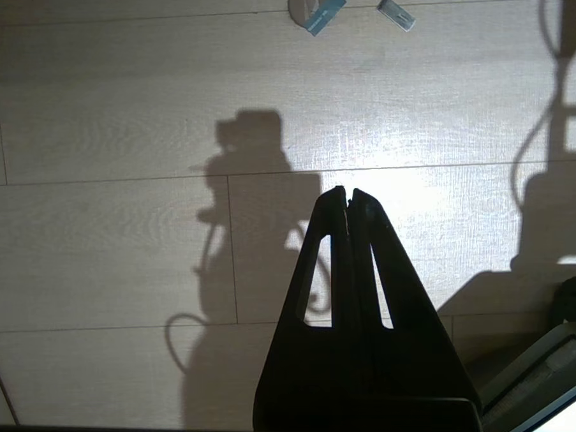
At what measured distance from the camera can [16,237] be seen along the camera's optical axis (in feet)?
1.882

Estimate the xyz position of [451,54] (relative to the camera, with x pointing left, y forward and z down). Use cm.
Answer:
(-20.3, 50.7, -20.1)

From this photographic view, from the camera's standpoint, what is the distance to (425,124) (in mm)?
518

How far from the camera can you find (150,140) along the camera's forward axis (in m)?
0.542

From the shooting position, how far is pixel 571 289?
499 mm

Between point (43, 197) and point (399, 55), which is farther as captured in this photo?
point (43, 197)

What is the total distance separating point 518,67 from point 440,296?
30.6cm

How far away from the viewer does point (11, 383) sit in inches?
24.12

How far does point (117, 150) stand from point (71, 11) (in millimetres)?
177

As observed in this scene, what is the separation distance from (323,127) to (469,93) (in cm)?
18.8

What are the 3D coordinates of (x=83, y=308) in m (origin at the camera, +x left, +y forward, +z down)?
(0.279, 0.580, 0.126)

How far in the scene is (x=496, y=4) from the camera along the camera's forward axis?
0.496m

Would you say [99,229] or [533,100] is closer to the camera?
[533,100]

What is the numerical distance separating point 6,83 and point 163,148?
0.215 meters

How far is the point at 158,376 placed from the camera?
23.03 inches

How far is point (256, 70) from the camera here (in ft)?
1.720

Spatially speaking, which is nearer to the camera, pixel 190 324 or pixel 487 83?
pixel 487 83

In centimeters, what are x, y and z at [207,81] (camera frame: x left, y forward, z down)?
(10.0, 52.9, -16.9)

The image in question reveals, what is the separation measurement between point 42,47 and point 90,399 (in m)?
0.477

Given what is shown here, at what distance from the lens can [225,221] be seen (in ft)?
1.798

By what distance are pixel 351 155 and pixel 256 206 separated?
13.9 centimetres
